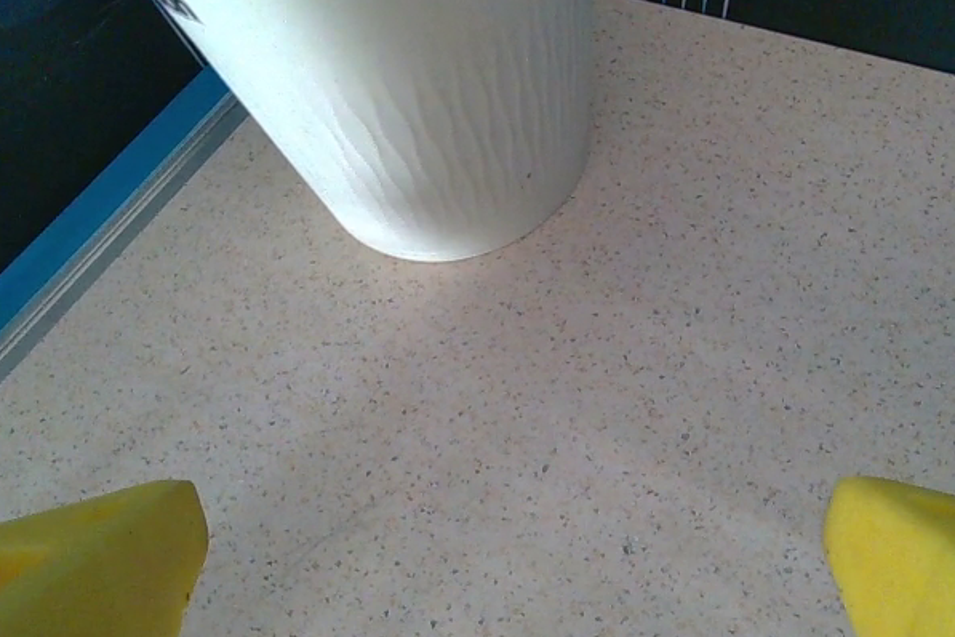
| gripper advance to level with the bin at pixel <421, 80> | 9.9 in |
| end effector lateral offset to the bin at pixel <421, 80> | 1.7 in left |
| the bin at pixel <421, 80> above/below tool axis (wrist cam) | 0.9 in up |
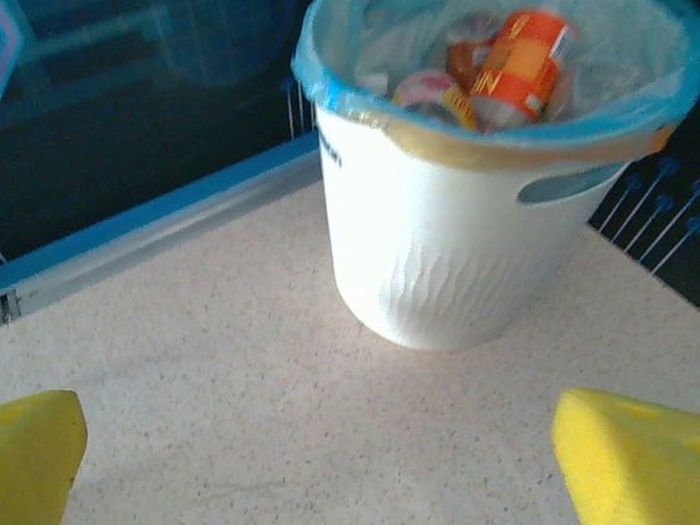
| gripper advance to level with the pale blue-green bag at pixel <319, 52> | 11.6 in |
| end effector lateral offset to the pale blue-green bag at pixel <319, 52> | 0.2 in right |
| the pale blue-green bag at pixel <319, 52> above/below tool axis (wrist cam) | 1.5 in up |
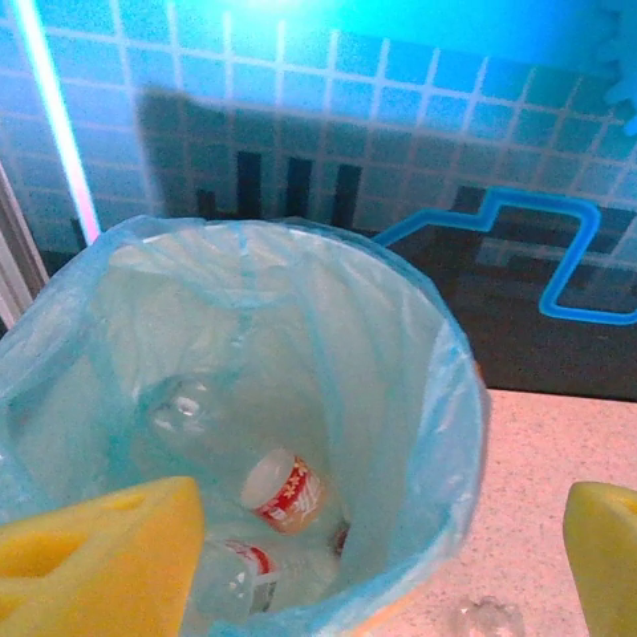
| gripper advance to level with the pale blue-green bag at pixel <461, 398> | 6.9 in |
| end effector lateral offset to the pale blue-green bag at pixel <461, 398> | 1.8 in right |
